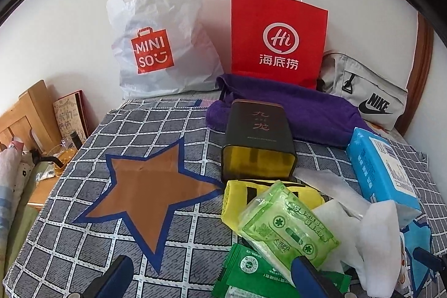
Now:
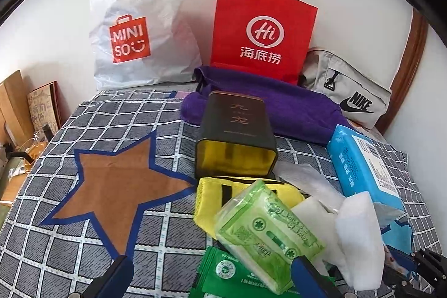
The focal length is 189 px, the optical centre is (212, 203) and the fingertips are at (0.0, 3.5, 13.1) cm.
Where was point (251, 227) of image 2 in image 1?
[272, 225]
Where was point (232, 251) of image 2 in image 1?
[255, 247]
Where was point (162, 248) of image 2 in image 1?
[191, 244]
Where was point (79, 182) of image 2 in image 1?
[112, 184]
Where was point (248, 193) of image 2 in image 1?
[268, 194]
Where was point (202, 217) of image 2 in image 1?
[228, 216]
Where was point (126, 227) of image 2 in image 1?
[157, 225]
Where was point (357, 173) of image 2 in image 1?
[375, 174]
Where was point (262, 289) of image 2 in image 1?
[282, 284]
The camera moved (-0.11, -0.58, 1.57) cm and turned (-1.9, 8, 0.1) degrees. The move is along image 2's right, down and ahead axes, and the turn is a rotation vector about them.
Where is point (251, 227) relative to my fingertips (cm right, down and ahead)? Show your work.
Same point in image 1: (272, 225)
Lens distortion: small
Corrected for the turn = (272, 225) rotated by (1.9, -8, -0.1) degrees = (244, 218)
Parallax in y = 218 - 227 = -9 px, too small to triangulate
Depth ~ 12.9 cm
Right of the camera = (x - centre x) * depth / focal length = (251 - 212) * 12.9 / 189 = 2.7 cm
Down from the camera = (y - centre y) * depth / focal length = (227 - 203) * 12.9 / 189 = 1.6 cm
From the fingertips = (right, down, depth) - fingertips = (2.7, 1.6, 12.9) - (0.0, 3.5, 13.1) = (2.7, -1.9, -0.2) cm
Between the fingers? maybe
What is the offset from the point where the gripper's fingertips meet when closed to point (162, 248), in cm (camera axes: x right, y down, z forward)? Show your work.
Same point in image 1: (191, 244)
Lens distortion: small
Corrected for the turn = (191, 244) rotated by (1.9, -8, -0.1) degrees = (164, 238)
Parallax in y = 238 - 248 = -10 px
Pixels from centre = 238 - 203 = 35 px
Depth = (focal length * move down - pixels from centre * move ahead) / parallax = (189 * (-0.58) - 35 * 1.57) / (-10) = (-109.62 - 54.95) / (-10) = -164.57 / (-10) = 16.5 cm
Right of the camera ~ -4.6 cm
Down from the camera ~ 4.1 cm
From the fingertips = (right, down, depth) - fingertips = (-4.6, 4.1, 16.5) - (0.0, 3.5, 13.1) = (-4.6, 0.6, 3.4) cm
Between the fingers? no
